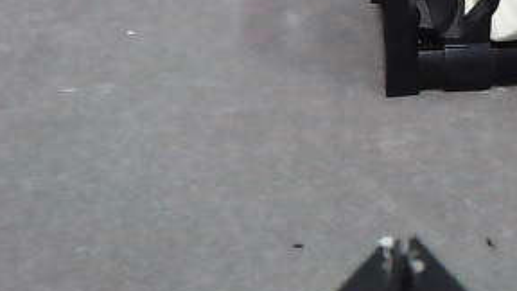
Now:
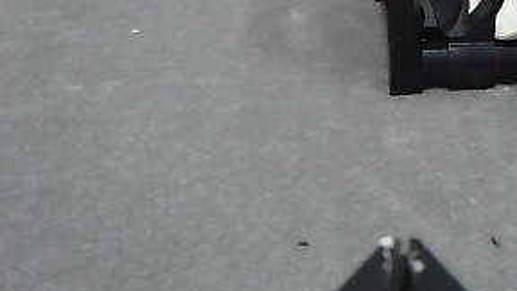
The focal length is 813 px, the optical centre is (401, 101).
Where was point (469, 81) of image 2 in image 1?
[465, 83]
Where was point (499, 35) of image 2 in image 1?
[495, 36]
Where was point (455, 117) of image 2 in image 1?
[450, 119]
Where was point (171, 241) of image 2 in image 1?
[166, 243]
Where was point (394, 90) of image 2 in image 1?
[389, 92]
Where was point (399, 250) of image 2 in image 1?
on the gripper
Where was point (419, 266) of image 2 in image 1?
on the gripper
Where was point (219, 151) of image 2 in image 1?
[215, 153]
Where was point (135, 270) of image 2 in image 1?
[130, 272]
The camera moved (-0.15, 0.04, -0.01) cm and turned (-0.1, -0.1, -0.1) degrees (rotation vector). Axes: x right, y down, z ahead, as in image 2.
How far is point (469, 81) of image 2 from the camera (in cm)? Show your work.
In image 1: (465, 83)
Lens distortion: small
Without the rotation = (465, 83) rotated by (0.1, 0.1, 0.1) degrees = (466, 82)
Parallax in x = 466 - 469 = -3 px, too small to triangulate
Estimated depth: about 40.3 cm
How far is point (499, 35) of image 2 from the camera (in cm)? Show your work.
In image 1: (495, 36)
Lens distortion: small
Without the rotation = (495, 36) rotated by (0.1, 0.1, 0.1) degrees = (497, 35)
Parallax in x = 497 - 499 = -2 px, too small to triangulate
Estimated depth: about 39.7 cm
